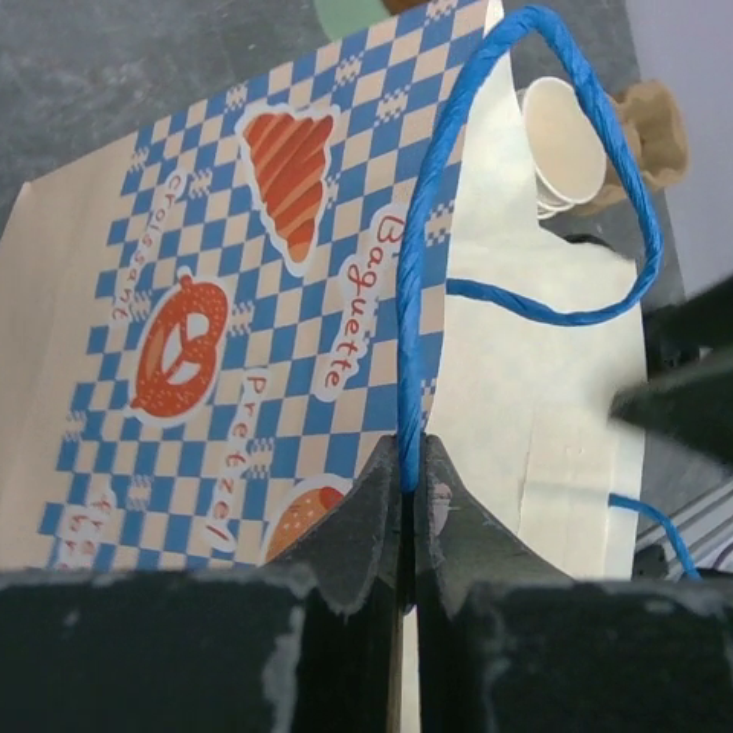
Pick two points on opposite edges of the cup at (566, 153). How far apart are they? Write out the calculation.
Physical span ~ 8.9 cm
Edge pixels: (553, 76), (575, 204)
Apparent span = sqrt((575 - 553)**2 + (204 - 76)**2) = 130 px
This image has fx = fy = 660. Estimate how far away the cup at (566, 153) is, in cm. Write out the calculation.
Distance from the camera = focal length * physical span / apparent span = 660 * 8.9 / 130 = 45.2 cm
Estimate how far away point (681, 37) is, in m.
0.784
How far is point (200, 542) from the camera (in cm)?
18.2
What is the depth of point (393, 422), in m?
0.152
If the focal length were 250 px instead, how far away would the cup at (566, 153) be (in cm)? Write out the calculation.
Distance from the camera = focal length * physical span / apparent span = 250 * 8.9 / 130 = 17.1 cm
